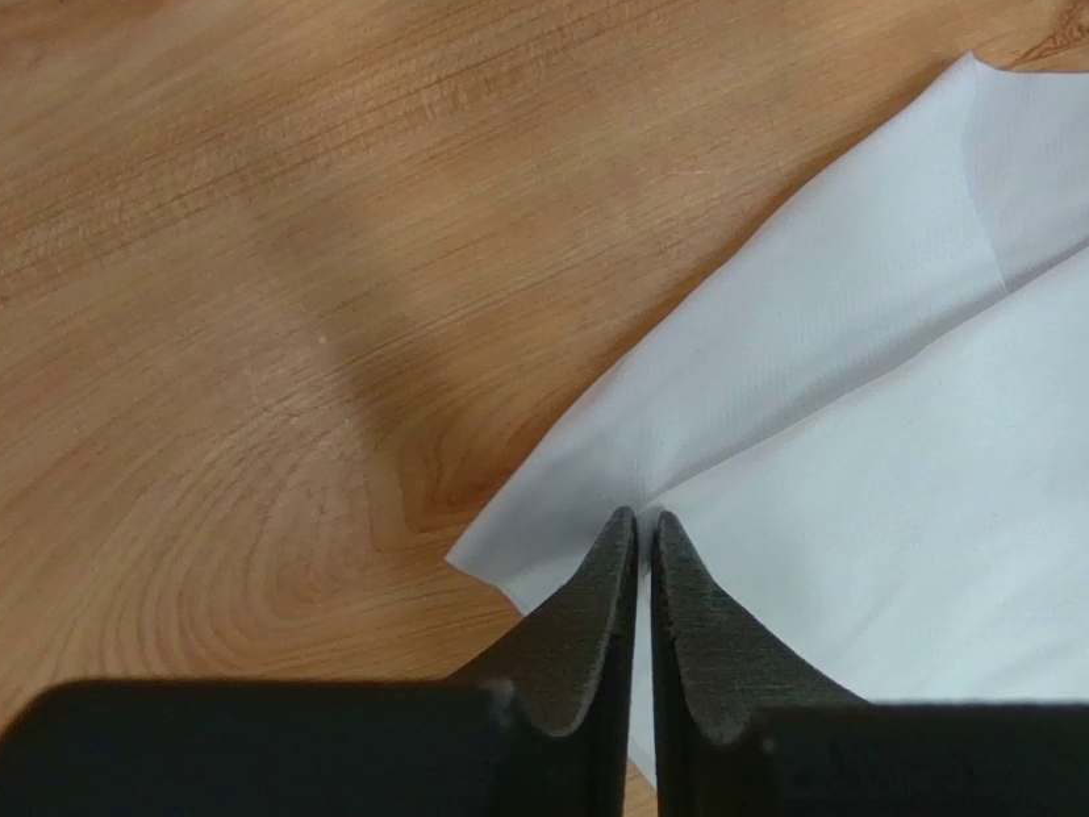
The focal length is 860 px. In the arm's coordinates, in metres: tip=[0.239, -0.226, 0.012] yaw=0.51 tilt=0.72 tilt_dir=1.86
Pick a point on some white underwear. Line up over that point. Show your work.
White underwear: pixel (1080, 399)
Going straight down, the gripper lands at: (639, 525)
Error right in the picture ≈ 0.088 m
Error up in the picture ≈ 0.022 m
Picture right, in the arm's axes = (cos(yaw), sin(yaw)) = (cos(0.51), sin(0.51)) = (0.873, 0.488)
Picture up, in the arm's axes = (-sin(yaw), cos(yaw)) = (-0.488, 0.873)
Move = error right × picture right + error up × picture up = 0.088 × (0.873, 0.488) + 0.022 × (-0.488, 0.873) = (0.066, 0.062) m
Goal = tip + move = (0.239, -0.226) + (0.066, 0.062) = (0.305, -0.164) m
Distance to move = √(0.066² + 0.062²) = 0.091 m
Already lined up (within 0.02 m)? 0.091 ≥ 0.02, so no
